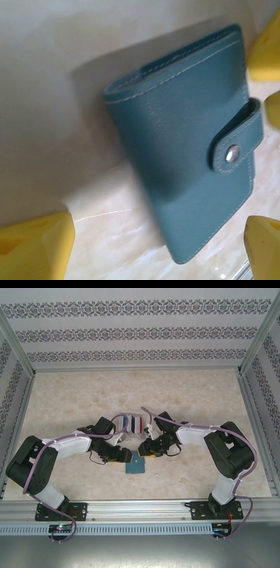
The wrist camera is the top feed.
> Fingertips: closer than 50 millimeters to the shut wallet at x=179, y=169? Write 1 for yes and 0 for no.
1
